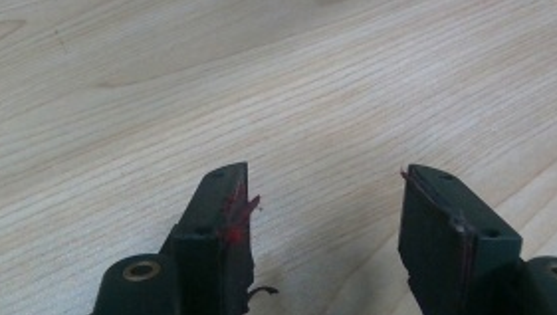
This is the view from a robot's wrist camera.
Prompt: Report the depth difference of the surface at (207,159) with respect to the surface at (215,256). Report lengths in inches. Roughly is fine.
Response: 3 inches

Prompt: Could you estimate how far the surface at (302,64) is from the camera (inches)? Roughly is fine.
Response: 6 inches

Prompt: Depth estimate for the surface at (171,92), please. Report lengths in inches. Roughly is fine.
Response: 6 inches

Prompt: Report the depth value at the surface at (308,113). Report lengths in inches. Roughly is fine.
Response: 6 inches

Prompt: Does the surface at (151,50) sit beyond the 3 inches mark from the camera? Answer yes or no.
Response: Yes

Prompt: Where along the depth axis is the surface at (460,107), counting from the camera (inches)? Roughly is fine.
Response: 6 inches

